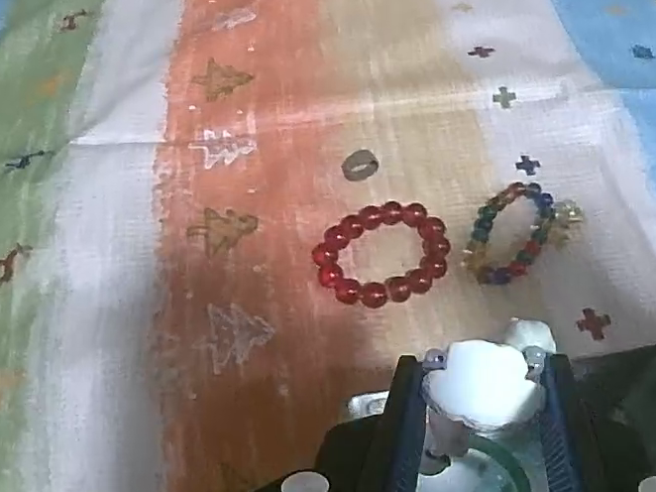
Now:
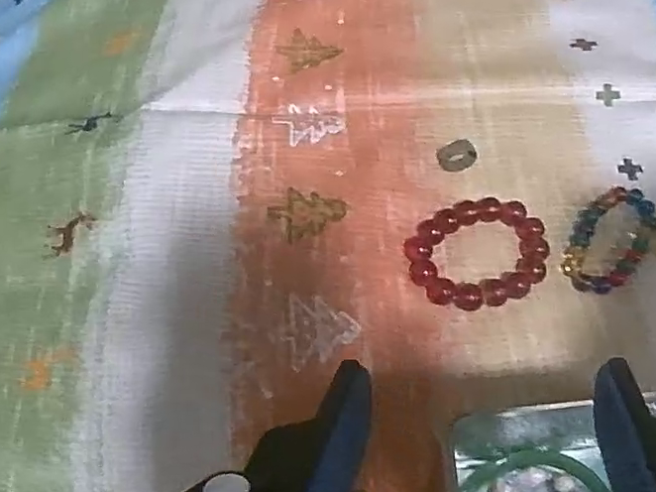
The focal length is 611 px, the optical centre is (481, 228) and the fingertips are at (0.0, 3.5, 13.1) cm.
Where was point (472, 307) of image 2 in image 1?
[378, 304]
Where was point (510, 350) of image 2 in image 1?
[417, 342]
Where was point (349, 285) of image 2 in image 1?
[262, 292]
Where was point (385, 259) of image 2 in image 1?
[295, 266]
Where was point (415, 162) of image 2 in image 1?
[322, 174]
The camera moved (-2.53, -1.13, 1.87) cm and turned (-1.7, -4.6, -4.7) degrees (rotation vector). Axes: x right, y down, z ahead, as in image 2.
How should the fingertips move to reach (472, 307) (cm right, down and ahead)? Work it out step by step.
Match in image 1: (378, 304)
Lens distortion: small
Without the rotation = (378, 304) rotated by (1.7, 4.6, 4.7) degrees = (423, 278)
Shift in x = 423 - 472 = -49 px
Pixels from centre = 423 - 481 = -58 px
Depth = (focal length * move right - pixels from centre * move ahead) / shift = (611 * (-2.53) - (-58) * 1.87) / (-49) = (-1545.83 - (-108.46)) / (-49) = -1437.37 / (-49) = 29.3 cm
Right of the camera = (x - centre x) * depth / focal length = (472 - 481) * 29.3 / 611 = -0.4 cm
Down from the camera = (y - centre y) * depth / focal length = (307 - 228) * 29.3 / 611 = 3.8 cm
From the fingertips = (right, down, depth) - fingertips = (-0.4, 3.8, 29.3) - (0.0, 3.5, 13.1) = (-0.4, 0.3, 16.2) cm
Between the fingers? no
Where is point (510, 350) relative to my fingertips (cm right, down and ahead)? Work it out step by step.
Match in image 1: (417, 342)
Lens distortion: small
Without the rotation = (417, 342) rotated by (1.7, 4.6, 4.7) degrees = (458, 319)
Shift in x = 458 - 510 = -52 px
Pixels from centre = 458 - 481 = -23 px
Depth = (focal length * move right - pixels from centre * move ahead) / shift = (611 * (-2.53) - (-23) * 1.87) / (-52) = (-1545.83 - (-43.01)) / (-52) = -1502.82 / (-52) = 28.9 cm
Right of the camera = (x - centre x) * depth / focal length = (510 - 481) * 28.9 / 611 = 1.4 cm
Down from the camera = (y - centre y) * depth / focal length = (350 - 228) * 28.9 / 611 = 5.8 cm
From the fingertips = (right, down, depth) - fingertips = (1.4, 5.8, 28.9) - (0.0, 3.5, 13.1) = (1.4, 2.3, 15.8) cm
Between the fingers? no
